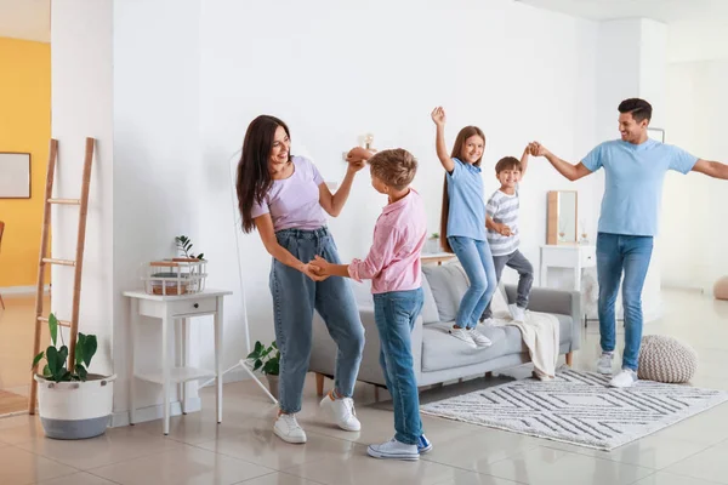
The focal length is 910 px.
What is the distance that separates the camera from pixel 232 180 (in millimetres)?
5617

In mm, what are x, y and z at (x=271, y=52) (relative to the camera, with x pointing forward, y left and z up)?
(5832, 594, 1216)

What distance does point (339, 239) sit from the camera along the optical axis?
6.36 metres

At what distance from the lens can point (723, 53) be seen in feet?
35.9

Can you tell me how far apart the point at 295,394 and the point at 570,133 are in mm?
5530

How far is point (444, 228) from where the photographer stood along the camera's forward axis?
528 centimetres

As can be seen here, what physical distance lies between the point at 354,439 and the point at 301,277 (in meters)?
0.81

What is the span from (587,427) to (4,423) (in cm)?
283

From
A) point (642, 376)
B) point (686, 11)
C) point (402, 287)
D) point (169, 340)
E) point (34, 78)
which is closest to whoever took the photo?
point (402, 287)

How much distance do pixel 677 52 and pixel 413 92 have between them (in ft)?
17.1

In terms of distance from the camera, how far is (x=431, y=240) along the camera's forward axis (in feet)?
23.2

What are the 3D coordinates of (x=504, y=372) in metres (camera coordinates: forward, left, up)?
(5.97, -0.92, -0.85)

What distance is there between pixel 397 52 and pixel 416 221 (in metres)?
3.38

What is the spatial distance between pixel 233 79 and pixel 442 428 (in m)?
2.55

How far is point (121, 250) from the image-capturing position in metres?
4.43

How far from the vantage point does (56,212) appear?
473 cm

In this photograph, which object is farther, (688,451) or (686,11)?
(686,11)

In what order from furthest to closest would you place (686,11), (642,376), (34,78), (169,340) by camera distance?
(34,78)
(686,11)
(642,376)
(169,340)

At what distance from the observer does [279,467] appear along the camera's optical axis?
3756 millimetres

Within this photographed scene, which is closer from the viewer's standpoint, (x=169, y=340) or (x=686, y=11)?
(x=169, y=340)

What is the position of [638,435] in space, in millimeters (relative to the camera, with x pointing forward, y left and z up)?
(4293, -1296, -912)

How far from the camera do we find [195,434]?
4277mm
